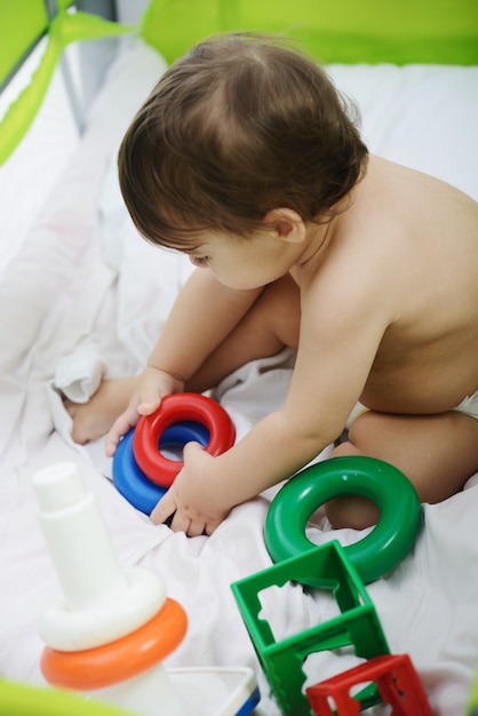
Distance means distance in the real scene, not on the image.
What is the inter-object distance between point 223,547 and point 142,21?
127 centimetres

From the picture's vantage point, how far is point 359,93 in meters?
1.49

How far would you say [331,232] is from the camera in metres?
0.84

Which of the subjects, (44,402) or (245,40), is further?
(44,402)

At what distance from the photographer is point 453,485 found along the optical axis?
948 millimetres

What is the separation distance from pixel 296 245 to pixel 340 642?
374 millimetres

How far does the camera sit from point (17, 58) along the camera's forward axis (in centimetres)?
148

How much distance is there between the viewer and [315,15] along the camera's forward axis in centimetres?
160

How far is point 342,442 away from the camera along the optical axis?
3.46ft

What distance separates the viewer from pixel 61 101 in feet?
5.40

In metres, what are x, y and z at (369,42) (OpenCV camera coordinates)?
(0.25, -0.60, 1.60)

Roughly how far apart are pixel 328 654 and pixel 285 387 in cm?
42

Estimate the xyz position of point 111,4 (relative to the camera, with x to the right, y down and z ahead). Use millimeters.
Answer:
(-285, -790, 1874)

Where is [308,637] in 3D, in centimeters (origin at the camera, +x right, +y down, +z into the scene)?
(5, 21, 63)

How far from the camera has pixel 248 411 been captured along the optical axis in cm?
110

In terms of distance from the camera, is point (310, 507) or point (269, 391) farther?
point (269, 391)

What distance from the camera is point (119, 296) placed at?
1278 mm

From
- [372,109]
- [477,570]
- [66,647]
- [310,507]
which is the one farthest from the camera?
[372,109]

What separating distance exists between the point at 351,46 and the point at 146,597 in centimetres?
132

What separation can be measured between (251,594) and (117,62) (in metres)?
1.38

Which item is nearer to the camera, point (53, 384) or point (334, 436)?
point (334, 436)

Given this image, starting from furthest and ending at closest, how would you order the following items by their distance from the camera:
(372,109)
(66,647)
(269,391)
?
1. (372,109)
2. (269,391)
3. (66,647)

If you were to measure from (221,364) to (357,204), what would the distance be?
0.36 metres
